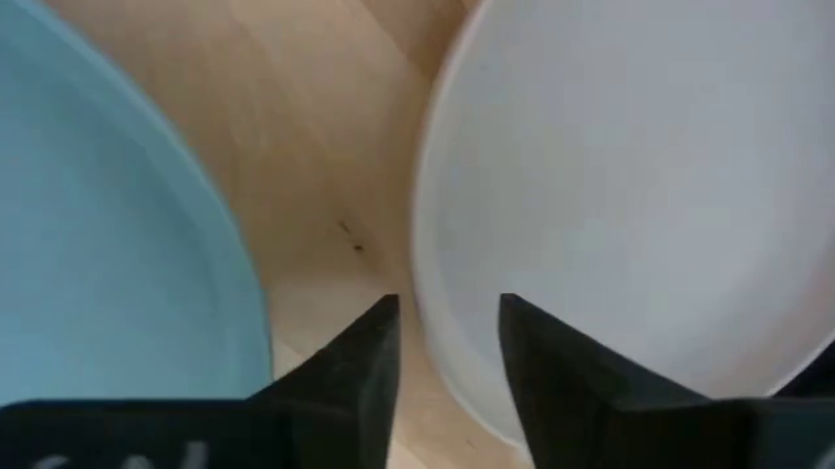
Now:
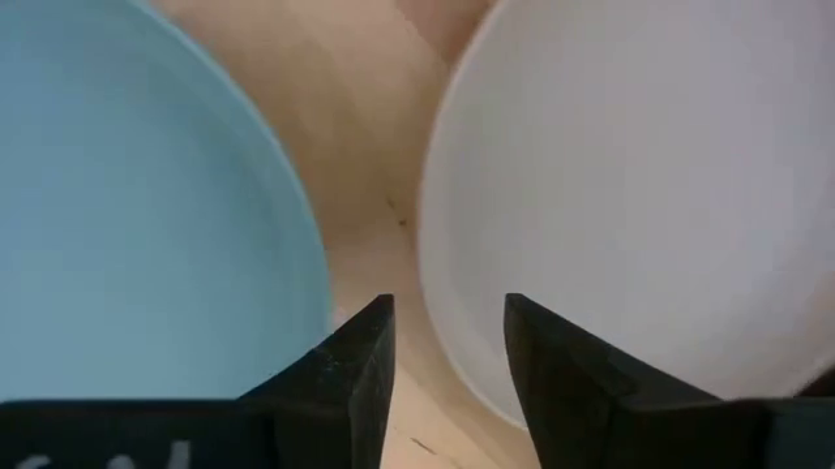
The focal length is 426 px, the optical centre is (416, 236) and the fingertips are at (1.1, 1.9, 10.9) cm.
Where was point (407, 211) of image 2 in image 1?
[365, 233]
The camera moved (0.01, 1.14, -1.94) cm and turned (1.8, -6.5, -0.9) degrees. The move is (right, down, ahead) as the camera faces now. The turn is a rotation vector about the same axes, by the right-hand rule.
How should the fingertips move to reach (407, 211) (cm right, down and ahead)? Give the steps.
Same point in image 1: (365, 233)
Lens distortion: small
Without the rotation = (365, 233) rotated by (-1.8, 6.5, 0.9) degrees = (414, 246)
Disparity in y = 246 - 211 = 35 px
Pixels from centre = 246 - 236 = 10 px
Depth = (focal length * move down - pixels from centre * move ahead) / disparity = (426 * 1.14 - 10 * (-1.94)) / 35 = (485.64 - (-19.4)) / 35 = 505.04 / 35 = 14.4 cm
Right of the camera = (x - centre x) * depth / focal length = (407 - 416) * 14.4 / 426 = -0.3 cm
Down from the camera = (y - centre y) * depth / focal length = (211 - 236) * 14.4 / 426 = -0.8 cm
From the fingertips = (right, down, depth) - fingertips = (-0.3, -0.8, 14.4) - (1.1, 1.9, 10.9) = (-1.4, -2.7, 3.5) cm
Between the fingers? no
